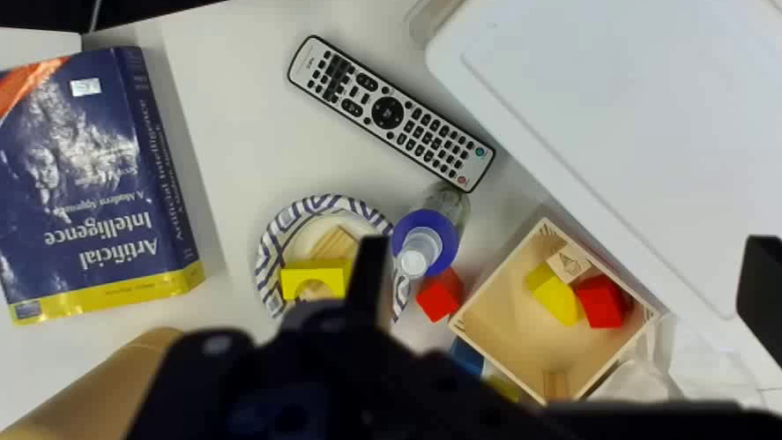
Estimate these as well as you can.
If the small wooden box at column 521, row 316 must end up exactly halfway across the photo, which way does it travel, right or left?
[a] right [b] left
[b]
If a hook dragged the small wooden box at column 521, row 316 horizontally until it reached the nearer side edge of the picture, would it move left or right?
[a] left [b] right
[b]
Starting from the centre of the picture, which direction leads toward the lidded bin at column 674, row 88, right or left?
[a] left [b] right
[b]
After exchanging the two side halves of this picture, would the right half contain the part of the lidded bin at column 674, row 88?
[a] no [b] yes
[a]
